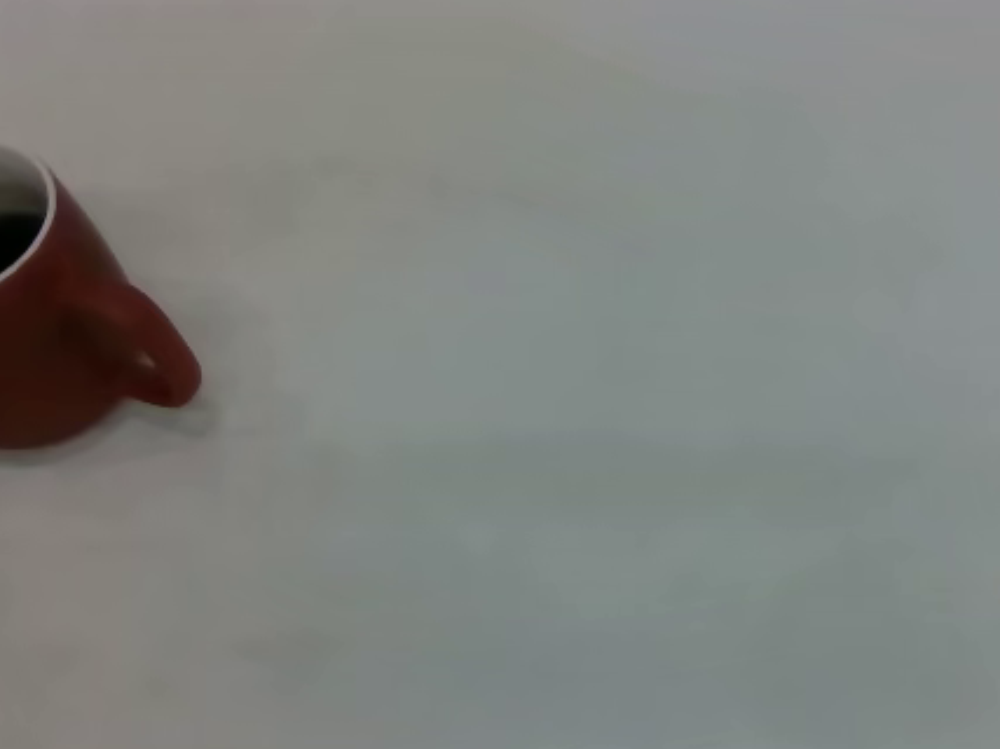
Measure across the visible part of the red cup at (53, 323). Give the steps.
Actual size ~ 10.3 cm
Edge pixels: (53, 176), (53, 441)
Apparent size = 441 - 176 = 265 px
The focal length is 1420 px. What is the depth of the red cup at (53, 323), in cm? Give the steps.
Distance from the camera = focal length * actual size / apparent size = 1420 * 10.3 / 265 = 55.2 cm
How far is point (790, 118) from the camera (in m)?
0.644
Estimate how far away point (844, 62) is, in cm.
66.3
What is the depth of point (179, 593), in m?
0.524
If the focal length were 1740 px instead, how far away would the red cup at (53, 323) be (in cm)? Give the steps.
Distance from the camera = focal length * actual size / apparent size = 1740 * 10.3 / 265 = 67.6 cm
